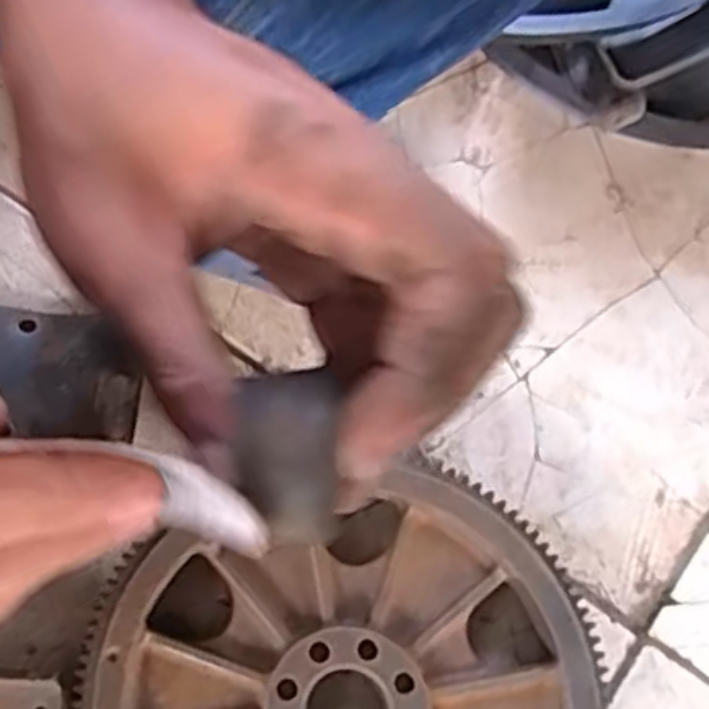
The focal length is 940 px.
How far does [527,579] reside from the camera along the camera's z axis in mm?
593

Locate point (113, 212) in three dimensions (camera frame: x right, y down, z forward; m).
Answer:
(-0.048, -0.028, 0.187)

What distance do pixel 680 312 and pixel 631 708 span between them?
281 mm

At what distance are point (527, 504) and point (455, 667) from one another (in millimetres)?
130

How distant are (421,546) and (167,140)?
1.485 ft

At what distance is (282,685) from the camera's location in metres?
0.555

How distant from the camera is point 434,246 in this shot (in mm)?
167

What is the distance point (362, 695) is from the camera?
0.605 metres

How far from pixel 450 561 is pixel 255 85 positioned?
18.19 inches

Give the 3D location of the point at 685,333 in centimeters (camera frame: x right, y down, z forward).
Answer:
(23.2, -1.2, 71.3)

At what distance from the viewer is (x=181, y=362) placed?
0.184m

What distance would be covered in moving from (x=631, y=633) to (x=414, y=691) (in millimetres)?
169

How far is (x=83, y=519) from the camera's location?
0.155 meters

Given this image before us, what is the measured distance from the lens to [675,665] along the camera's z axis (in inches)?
25.27

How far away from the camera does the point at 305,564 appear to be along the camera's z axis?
0.579m

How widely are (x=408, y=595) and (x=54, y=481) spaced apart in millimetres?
471

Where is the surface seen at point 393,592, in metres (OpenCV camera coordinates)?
(0.024, 0.151, 0.591)

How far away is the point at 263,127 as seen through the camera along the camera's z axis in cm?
17.5
